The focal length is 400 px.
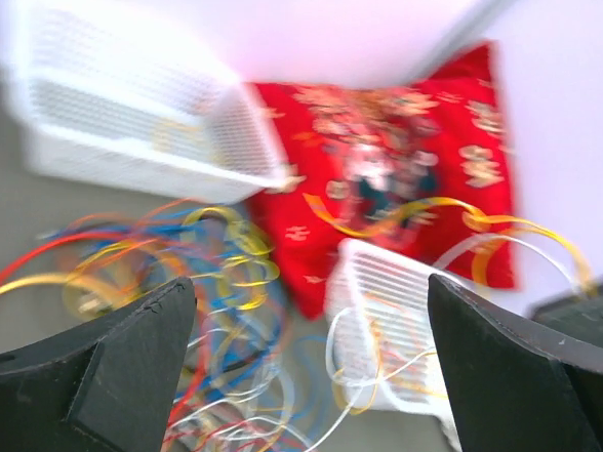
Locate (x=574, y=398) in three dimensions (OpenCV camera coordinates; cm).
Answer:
(4.5, 2.8, 6.4)

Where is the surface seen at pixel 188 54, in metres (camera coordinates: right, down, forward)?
(-0.184, -0.278, 0.655)

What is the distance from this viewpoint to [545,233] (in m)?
0.763

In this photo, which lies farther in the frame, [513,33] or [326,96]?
[513,33]

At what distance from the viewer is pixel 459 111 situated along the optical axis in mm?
777

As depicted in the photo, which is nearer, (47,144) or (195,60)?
(47,144)

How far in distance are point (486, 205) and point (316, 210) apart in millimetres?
344

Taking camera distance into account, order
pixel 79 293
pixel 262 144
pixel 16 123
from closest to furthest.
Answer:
pixel 79 293 → pixel 16 123 → pixel 262 144

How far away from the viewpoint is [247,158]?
656 mm

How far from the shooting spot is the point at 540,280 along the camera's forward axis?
76.7 cm

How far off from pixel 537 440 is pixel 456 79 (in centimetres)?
87.4

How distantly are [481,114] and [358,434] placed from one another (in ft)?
2.048

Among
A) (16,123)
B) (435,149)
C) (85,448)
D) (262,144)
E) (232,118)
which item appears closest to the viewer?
(85,448)

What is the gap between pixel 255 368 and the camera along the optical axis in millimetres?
493

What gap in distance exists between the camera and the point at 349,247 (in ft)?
2.015

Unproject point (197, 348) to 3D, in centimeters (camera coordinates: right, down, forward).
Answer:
(-11.9, 14.1, 45.5)

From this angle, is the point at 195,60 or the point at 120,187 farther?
the point at 195,60

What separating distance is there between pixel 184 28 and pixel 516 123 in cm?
65.4

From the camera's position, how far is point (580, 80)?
73.2 cm

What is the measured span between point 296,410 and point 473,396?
0.436 metres

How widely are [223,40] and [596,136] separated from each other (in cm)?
68.1

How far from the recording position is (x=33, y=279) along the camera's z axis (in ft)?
1.271

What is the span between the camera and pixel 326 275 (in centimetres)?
66.1
